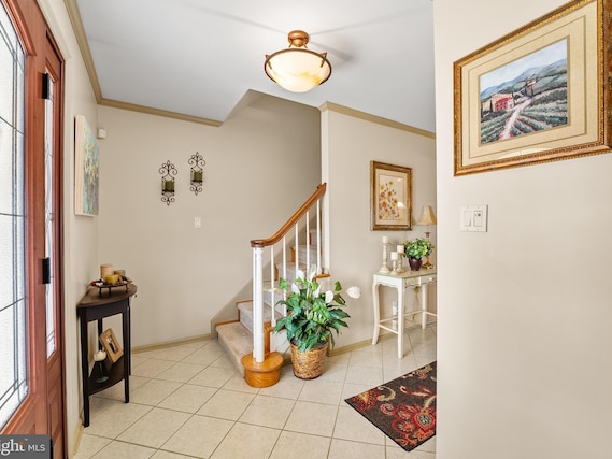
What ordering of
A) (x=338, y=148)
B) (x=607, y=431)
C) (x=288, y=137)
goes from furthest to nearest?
(x=288, y=137) → (x=338, y=148) → (x=607, y=431)

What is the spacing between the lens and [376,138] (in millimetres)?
2871

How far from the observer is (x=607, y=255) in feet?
2.48

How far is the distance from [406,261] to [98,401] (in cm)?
290

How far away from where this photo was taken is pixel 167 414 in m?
1.81

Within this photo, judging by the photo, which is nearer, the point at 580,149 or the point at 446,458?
the point at 580,149

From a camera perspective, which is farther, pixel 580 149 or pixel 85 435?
pixel 85 435

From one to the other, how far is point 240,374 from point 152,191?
188 cm

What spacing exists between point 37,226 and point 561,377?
1.83m

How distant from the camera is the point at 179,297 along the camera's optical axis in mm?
2908

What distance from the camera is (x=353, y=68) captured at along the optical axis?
2003 mm

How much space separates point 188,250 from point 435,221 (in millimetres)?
2661

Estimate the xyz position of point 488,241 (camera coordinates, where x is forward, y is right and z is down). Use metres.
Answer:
(1.03, 0.69, 0.04)

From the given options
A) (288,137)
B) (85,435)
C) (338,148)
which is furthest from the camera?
(288,137)

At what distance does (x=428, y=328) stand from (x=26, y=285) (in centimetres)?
338

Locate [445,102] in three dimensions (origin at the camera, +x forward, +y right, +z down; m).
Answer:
(1.19, 0.61, -0.55)

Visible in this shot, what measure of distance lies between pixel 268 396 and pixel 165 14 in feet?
7.90

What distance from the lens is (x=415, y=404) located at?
1843mm

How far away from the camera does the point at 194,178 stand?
2950mm

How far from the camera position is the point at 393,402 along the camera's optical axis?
1868 mm

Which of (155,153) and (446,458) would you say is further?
(155,153)

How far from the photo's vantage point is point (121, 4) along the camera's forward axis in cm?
149

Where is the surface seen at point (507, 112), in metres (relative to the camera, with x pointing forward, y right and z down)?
(0.97, 0.72, -0.42)
